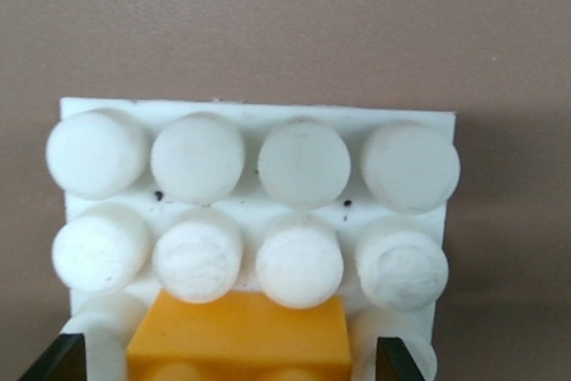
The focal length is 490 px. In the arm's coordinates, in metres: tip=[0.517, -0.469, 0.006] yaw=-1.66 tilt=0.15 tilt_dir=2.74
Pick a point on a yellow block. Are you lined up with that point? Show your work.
Yellow block: at (237, 352)
Where the gripper would land: (233, 346)
Error right in the image ≈ 0.004 m
Error up in the image ≈ 0.013 m
Image right, in the arm's axes = (cos(yaw), sin(yaw)) = (cos(-1.66), sin(-1.66)) = (-0.089, -0.996)
Image up, in the arm's axes = (-sin(yaw), cos(yaw)) = (0.996, -0.089)
Move = error right × image right + error up × image up = 0.004 × (-0.089, -0.996) + 0.013 × (0.996, -0.089) = (0.013, -0.005) m
Target = tip + move = (0.517, -0.469) + (0.013, -0.005) = (0.530, -0.474) m
Distance to move = √(0.013² + (-0.005)²) = 0.014 m
Lined up (within 0.02 m)? 0.014 < 0.02, so yes
